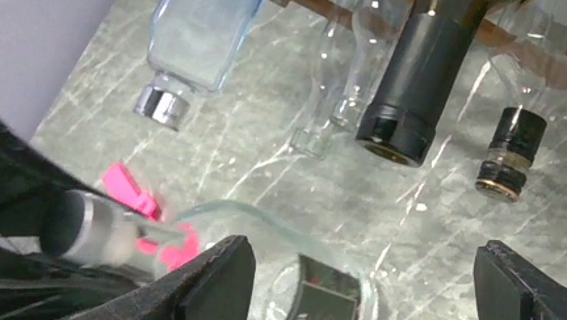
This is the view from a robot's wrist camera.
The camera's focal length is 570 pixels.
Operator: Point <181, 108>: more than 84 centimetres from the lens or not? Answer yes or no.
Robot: No
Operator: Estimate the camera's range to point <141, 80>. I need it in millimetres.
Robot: 690 millimetres
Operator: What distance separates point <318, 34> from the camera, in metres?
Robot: 0.566 metres
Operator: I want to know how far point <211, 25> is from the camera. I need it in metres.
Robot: 0.409 metres
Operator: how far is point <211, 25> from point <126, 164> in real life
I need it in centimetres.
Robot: 29.0 centimetres
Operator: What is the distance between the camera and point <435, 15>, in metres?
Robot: 0.225 metres
